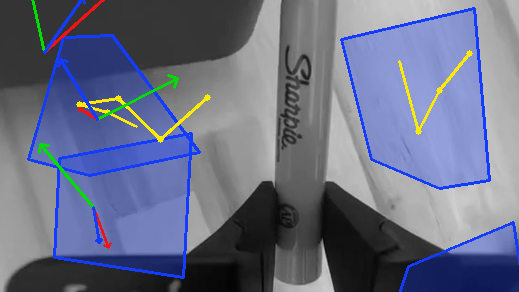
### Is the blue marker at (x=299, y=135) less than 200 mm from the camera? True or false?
True

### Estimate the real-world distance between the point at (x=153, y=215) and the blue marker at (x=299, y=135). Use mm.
102 mm

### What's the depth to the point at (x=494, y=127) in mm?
186 mm

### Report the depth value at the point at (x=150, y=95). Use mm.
158 mm

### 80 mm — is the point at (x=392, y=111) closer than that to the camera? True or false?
False

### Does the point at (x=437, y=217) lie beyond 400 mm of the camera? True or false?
False

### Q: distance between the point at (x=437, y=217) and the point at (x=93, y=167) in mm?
195 mm

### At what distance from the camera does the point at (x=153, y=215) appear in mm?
155 mm

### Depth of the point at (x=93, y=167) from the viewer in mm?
153 mm

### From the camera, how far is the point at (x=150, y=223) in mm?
154 mm

